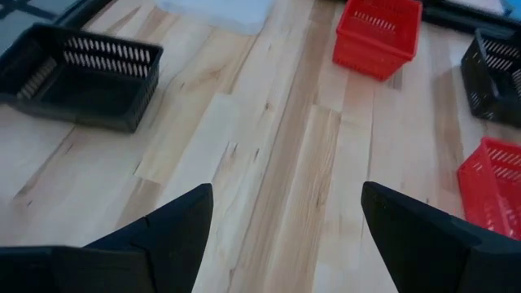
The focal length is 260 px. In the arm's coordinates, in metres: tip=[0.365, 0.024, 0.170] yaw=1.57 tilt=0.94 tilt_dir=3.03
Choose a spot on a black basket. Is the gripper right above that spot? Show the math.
Black basket: pixel (483, 67)
Spot straight below the gripper: (247, 267)
Error right in the picture ≈ 0.338 m
Error up in the picture ≈ 0.272 m
Picture right, in the arm's axes = (cos(yaw), sin(yaw)) = (cos(1.57), sin(1.57)) = (0.001, 1.000)
Picture up, in the arm's axes = (-sin(yaw), cos(yaw)) = (-1.000, 0.001)
Move = error right × picture right + error up × picture up = 0.338 × (0.001, 1.000) + 0.272 × (-1.000, 0.001) = (-0.272, 0.338) m
Goal = tip + move = (0.365, 0.024) + (-0.272, 0.338) = (0.093, 0.362) m
Length of the move = √((-0.272)² + 0.338²) = 0.434 m
Lined up (within 0.02 m)? 0.434 ≥ 0.02, so no
